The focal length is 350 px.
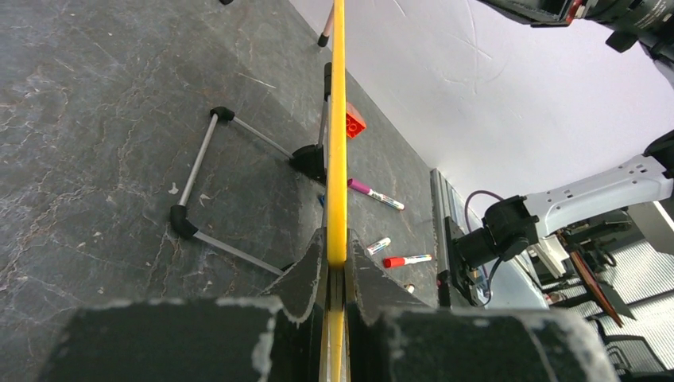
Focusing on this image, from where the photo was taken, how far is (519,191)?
2.951ft

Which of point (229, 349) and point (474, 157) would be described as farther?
point (474, 157)

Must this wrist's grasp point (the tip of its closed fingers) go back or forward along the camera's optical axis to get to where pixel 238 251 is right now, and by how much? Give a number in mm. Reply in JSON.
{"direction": "forward", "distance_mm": 122}

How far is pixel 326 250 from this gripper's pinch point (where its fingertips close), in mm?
35

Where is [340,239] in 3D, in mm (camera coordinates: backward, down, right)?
(-110, 15, -1)

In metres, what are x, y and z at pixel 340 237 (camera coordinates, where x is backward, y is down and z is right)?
(-0.110, 0.014, -0.001)

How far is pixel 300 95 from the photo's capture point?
0.51m

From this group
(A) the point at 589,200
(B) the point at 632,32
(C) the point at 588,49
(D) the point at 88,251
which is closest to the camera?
(D) the point at 88,251

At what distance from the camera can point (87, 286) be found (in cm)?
18.3

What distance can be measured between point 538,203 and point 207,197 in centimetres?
52.4

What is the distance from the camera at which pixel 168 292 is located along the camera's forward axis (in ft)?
0.71

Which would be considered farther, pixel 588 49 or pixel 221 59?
pixel 588 49

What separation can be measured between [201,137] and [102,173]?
10.1cm

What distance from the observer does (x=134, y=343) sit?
3.1 cm

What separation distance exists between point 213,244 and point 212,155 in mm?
91

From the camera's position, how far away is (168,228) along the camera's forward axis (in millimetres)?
238

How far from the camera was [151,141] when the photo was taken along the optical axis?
0.27 metres

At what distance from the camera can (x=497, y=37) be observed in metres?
0.72

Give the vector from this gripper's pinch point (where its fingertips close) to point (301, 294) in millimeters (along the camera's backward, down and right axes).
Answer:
(70, 5, -7)

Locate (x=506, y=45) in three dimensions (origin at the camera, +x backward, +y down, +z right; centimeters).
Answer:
(-73.0, -31.4, 35.0)

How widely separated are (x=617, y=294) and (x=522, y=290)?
333.5 centimetres

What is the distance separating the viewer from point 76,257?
0.19 meters

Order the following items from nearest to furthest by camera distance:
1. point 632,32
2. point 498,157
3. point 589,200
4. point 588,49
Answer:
point 632,32
point 589,200
point 588,49
point 498,157

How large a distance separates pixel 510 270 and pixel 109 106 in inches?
37.47

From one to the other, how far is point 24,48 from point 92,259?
0.15 metres

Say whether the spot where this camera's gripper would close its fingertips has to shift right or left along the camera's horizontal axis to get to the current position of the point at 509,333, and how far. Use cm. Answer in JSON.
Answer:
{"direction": "right", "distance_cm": 1.8}

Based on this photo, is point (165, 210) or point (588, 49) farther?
point (588, 49)
